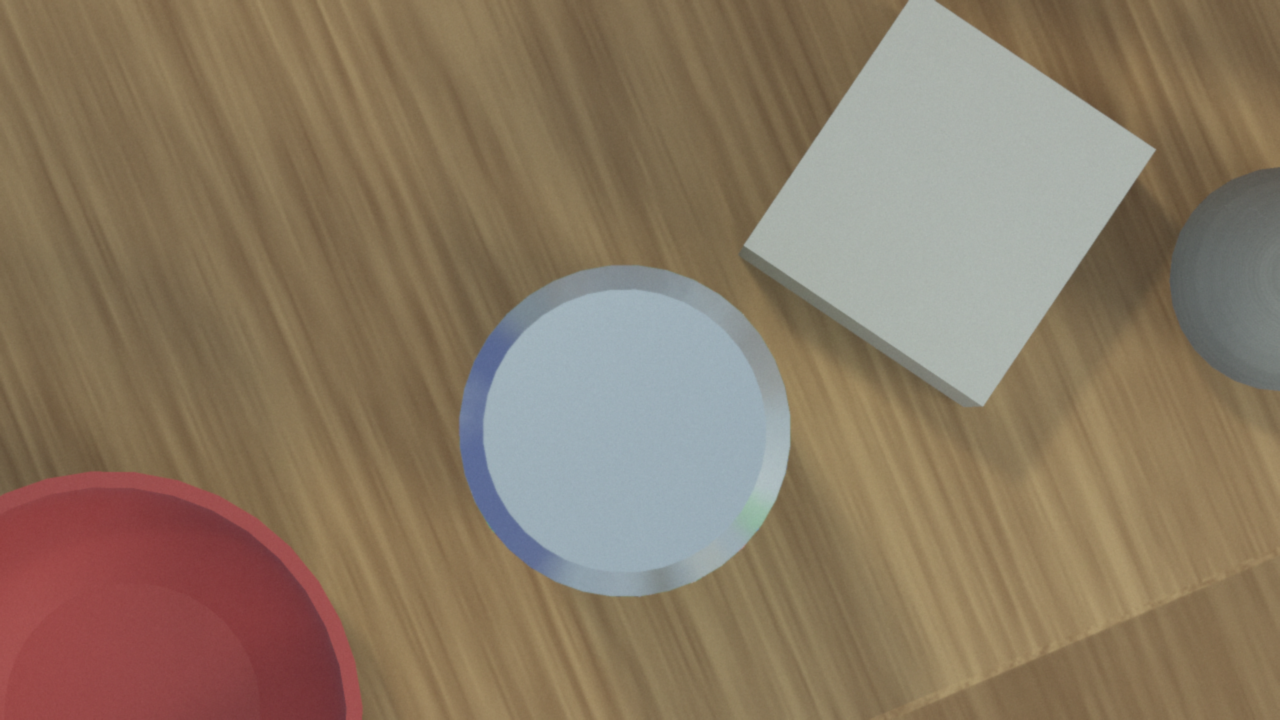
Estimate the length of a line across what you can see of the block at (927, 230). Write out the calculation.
Real size ≈ 6.0 cm
Edges: (857, 335), (1036, 69)
Apparent size = √((1036 − 857)² + (335 − 69)²) = 321 px
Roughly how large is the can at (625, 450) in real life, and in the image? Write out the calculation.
Real size ≈ 5.3 cm
Edges: (625, 265), (625, 595)
Apparent size = 595 − 265 = 330 px
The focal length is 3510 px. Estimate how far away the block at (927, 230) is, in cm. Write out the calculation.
Depth = focal length × real size / apparent size = 3510 × 6.0 / 321 = 65.6 cm
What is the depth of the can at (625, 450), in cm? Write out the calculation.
Depth = focal length × real size / apparent size = 3510 × 5.3 / 330 = 56.4 cm
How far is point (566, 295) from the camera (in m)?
0.56
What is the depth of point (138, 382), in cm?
69.2
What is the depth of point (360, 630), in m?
0.69
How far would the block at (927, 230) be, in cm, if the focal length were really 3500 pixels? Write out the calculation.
Depth = focal length × real size / apparent size = 3500 × 6.0 / 321 = 65.4 cm
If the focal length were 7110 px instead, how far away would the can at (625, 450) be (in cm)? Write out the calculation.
Depth = focal length × real size / apparent size = 7110 × 5.3 / 330 = 114.2 cm
